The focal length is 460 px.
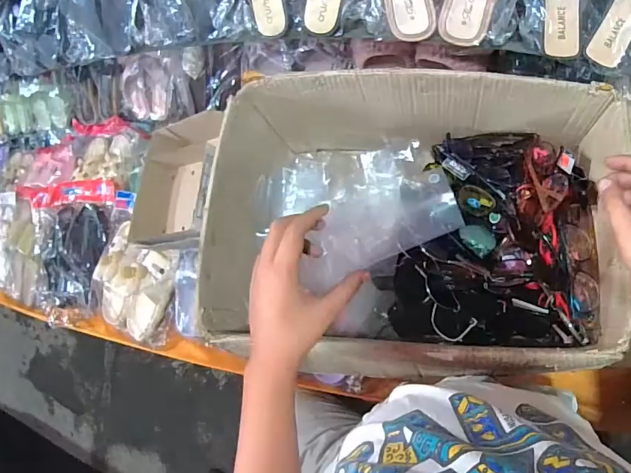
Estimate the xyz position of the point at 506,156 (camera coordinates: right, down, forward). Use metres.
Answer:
(0.274, -0.123, 0.637)

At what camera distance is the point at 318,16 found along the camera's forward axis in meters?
0.59

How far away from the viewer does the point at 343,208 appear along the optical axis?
0.72 m

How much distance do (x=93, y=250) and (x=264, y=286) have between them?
0.73 metres

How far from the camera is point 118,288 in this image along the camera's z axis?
86.0cm

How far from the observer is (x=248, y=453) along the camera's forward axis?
0.42 metres

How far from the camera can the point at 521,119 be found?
24.01 inches

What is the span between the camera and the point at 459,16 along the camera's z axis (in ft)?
1.72

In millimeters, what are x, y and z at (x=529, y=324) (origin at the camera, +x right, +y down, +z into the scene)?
(301, 124, 597)

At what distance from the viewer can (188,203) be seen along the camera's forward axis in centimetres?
87.2

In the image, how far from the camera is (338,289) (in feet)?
1.52

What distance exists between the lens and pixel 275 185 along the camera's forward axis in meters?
0.75

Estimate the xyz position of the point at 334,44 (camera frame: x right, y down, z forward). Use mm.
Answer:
(12, -332, 762)
